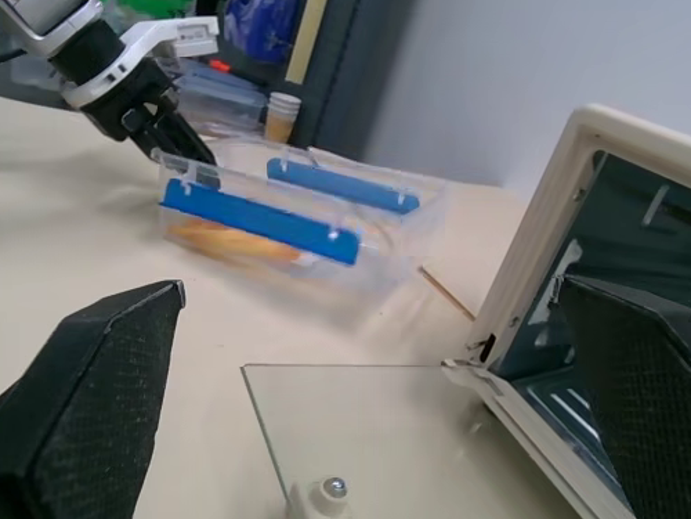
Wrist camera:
Estimate the extra distance from the camera to the spot at pixel (39, 36) compared with the spot at pixel (93, 399). In cm, please. Use a full sentence.
Seen from the camera, the spot at pixel (39, 36) lies further off than the spot at pixel (93, 399) by about 28.1cm.

Estimate the extra distance from the camera to the spot at pixel (107, 62) compared with the spot at pixel (270, 371). In cm, please. Use a full sentence.
Seen from the camera, the spot at pixel (107, 62) lies further off than the spot at pixel (270, 371) by about 6.4cm.

Estimate the extra distance from the camera to the spot at pixel (285, 105) compared with the spot at pixel (272, 306). In cm, please. Use a full sentence.
Seen from the camera, the spot at pixel (285, 105) lies further off than the spot at pixel (272, 306) by about 65.6cm.

